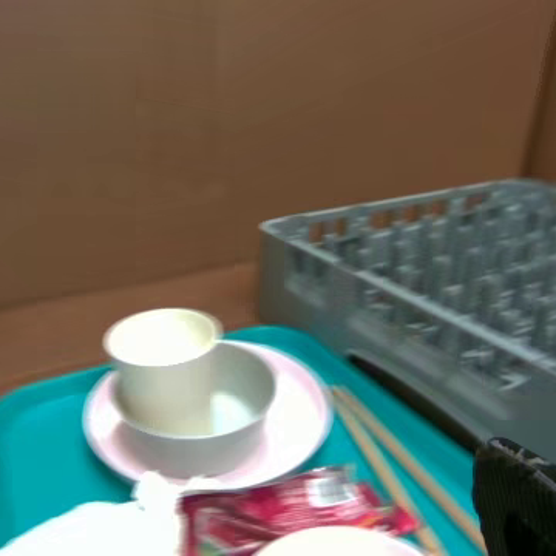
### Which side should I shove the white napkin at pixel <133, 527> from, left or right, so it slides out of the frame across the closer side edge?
right

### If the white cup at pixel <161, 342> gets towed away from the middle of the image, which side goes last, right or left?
right

